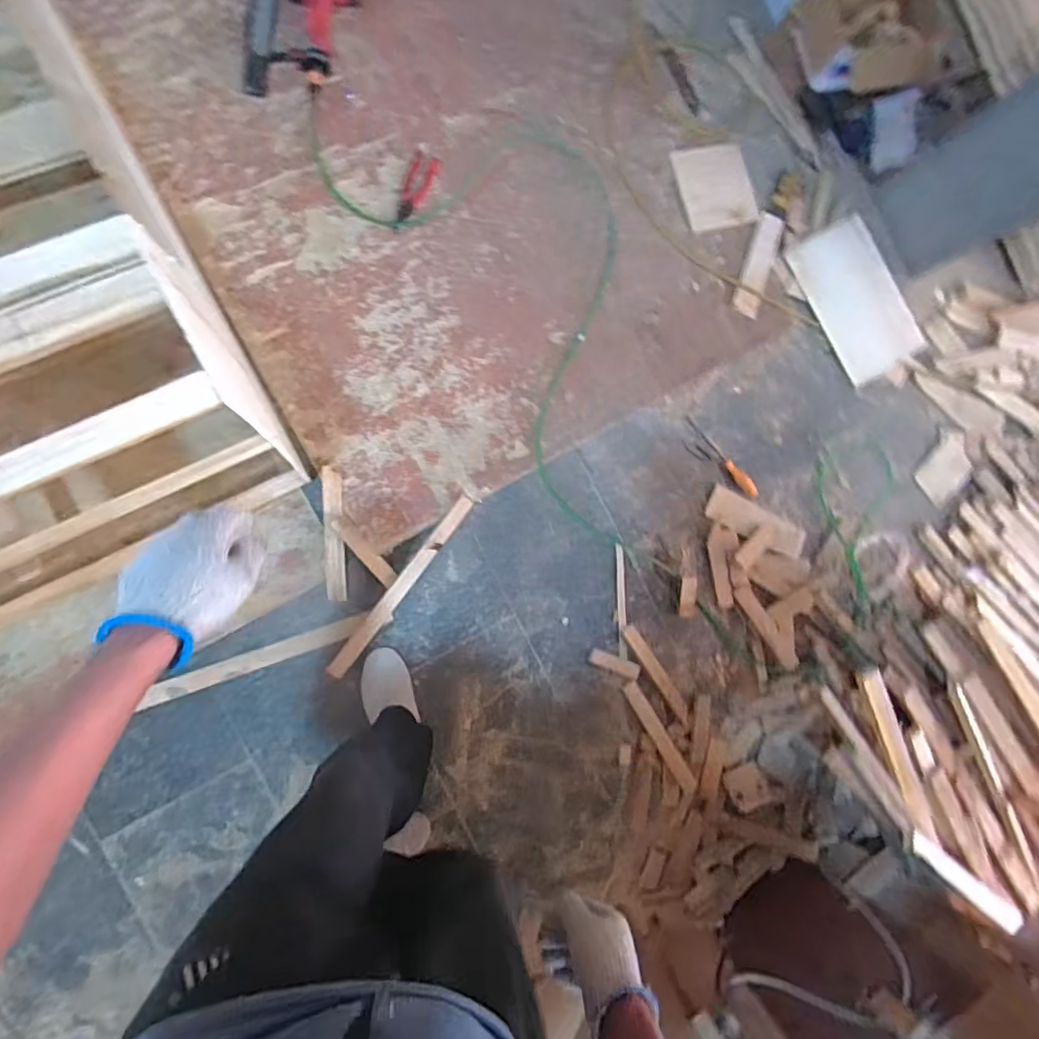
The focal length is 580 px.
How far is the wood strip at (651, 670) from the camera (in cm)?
130.9
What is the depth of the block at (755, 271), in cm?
139.7
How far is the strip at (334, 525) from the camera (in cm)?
117.2
